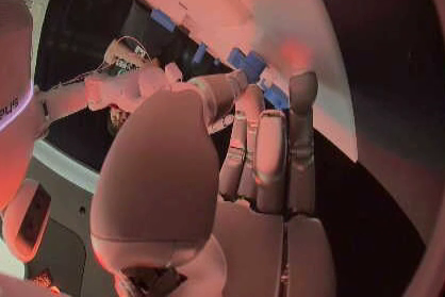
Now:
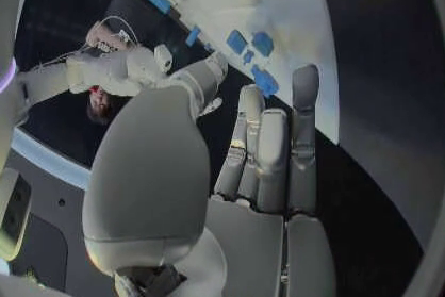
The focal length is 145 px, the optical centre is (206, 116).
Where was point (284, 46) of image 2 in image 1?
[283, 58]
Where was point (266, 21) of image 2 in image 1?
[262, 37]
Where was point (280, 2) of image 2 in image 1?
[271, 16]
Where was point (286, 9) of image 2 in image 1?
[279, 22]
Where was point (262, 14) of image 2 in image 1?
[256, 30]
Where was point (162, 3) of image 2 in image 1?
[168, 22]
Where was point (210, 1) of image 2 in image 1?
[207, 20]
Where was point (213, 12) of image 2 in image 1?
[213, 30]
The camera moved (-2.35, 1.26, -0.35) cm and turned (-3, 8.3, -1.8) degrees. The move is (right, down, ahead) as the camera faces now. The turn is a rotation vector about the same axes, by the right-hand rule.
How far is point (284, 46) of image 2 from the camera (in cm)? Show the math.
Same point in image 1: (283, 58)
Lens distortion: too large to triangulate
Depth ≈ 12.8 cm
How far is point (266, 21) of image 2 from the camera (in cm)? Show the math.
Same point in image 1: (262, 37)
Lens distortion: too large to triangulate
Depth ≈ 11.9 cm
